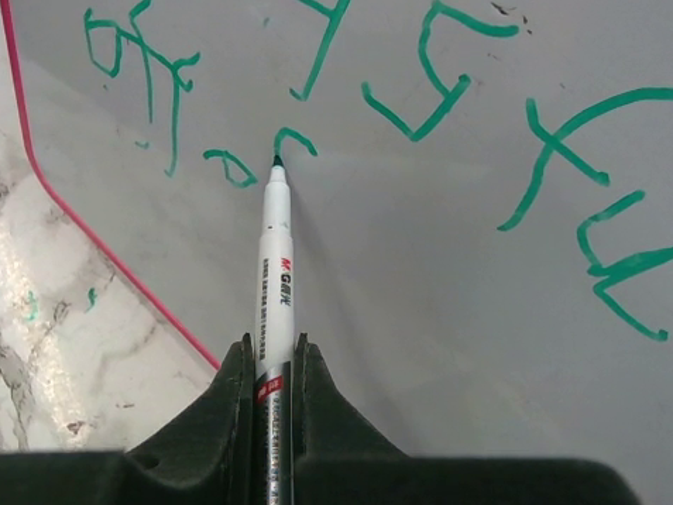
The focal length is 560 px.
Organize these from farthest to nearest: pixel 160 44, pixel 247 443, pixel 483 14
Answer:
1. pixel 160 44
2. pixel 483 14
3. pixel 247 443

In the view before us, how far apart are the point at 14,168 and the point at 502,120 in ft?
1.074

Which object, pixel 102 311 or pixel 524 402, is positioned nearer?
pixel 524 402

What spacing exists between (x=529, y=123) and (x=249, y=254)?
12.9cm

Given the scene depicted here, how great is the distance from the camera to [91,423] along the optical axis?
0.300 m

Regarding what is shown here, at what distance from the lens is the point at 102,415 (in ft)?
0.993

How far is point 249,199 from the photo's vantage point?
207 millimetres

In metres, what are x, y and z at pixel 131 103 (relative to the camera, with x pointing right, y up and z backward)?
(-0.084, 0.061, -0.225)

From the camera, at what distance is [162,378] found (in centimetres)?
31.4

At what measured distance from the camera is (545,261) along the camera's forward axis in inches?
5.58

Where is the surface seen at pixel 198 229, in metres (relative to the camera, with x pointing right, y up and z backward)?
(-0.061, 0.010, -0.241)

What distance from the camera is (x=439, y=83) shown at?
13.7 centimetres

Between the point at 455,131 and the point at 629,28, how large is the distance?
0.141 ft

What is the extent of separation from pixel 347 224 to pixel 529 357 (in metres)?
0.068

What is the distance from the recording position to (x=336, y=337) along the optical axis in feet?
0.705

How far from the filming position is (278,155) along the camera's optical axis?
0.185 m

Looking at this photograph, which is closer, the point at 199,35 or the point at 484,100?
the point at 484,100

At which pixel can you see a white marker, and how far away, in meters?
[275,270], 0.147 meters
